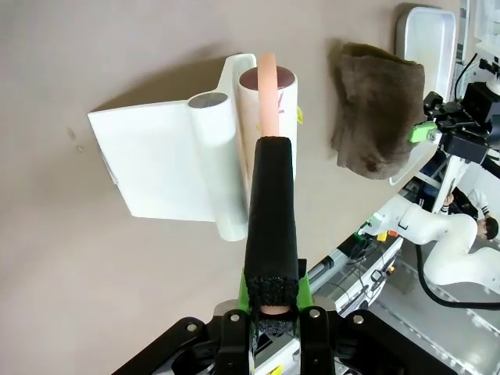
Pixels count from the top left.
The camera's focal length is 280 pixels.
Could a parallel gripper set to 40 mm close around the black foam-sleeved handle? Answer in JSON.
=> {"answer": true}
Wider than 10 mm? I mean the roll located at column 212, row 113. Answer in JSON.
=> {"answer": true}
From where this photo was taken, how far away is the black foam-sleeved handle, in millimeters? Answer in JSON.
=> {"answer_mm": 106}
